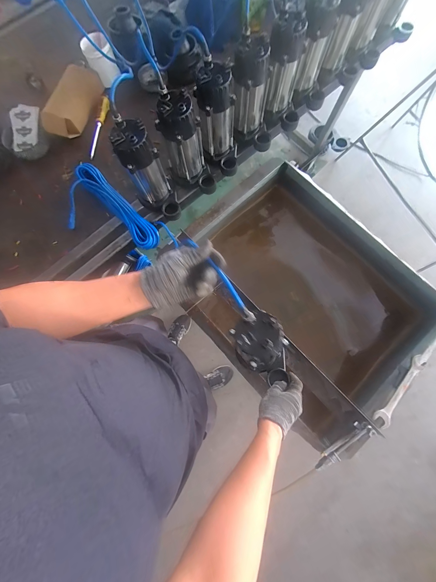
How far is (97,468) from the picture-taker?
0.186 metres

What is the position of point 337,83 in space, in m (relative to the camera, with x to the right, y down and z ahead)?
(0.441, -0.767, 0.808)

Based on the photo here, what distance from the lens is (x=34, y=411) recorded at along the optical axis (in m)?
0.178

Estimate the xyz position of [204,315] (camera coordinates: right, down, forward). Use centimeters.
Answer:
(-4.0, 6.9, 62.8)

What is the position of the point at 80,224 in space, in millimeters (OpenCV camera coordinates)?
(-435, -209, 689)

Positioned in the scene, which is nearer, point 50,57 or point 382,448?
point 50,57

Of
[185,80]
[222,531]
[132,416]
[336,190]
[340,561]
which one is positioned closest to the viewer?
[132,416]

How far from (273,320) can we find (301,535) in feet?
5.453

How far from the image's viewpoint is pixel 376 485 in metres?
1.241

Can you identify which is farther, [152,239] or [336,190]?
[336,190]

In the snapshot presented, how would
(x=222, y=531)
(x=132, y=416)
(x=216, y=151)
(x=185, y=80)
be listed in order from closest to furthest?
(x=132, y=416) < (x=222, y=531) < (x=216, y=151) < (x=185, y=80)

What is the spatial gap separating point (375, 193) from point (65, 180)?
6.011 feet

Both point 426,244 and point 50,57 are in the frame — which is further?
point 426,244

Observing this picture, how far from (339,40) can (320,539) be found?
7.385 feet

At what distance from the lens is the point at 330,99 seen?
1390 mm

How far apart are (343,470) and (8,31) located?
2746 mm

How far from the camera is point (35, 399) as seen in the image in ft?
0.607

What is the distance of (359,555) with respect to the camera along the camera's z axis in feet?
3.784

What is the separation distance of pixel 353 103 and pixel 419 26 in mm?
425

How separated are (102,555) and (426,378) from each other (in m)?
1.703

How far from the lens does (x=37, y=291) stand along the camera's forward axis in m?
0.340

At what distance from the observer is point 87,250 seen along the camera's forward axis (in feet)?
2.244

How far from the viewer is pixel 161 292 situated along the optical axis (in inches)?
14.24
